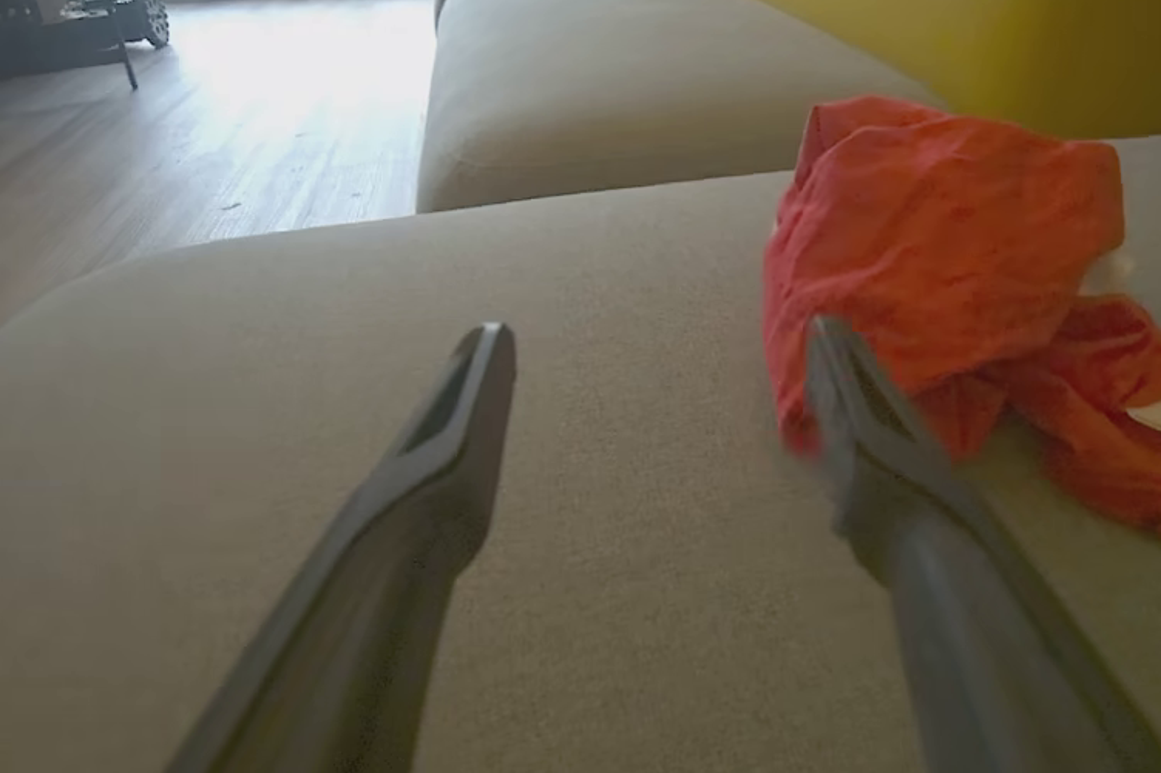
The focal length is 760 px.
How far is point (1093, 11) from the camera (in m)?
0.72
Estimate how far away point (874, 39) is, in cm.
102.1
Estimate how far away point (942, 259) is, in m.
0.25
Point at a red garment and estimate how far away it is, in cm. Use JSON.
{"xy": [945, 212], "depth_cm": 25.7}
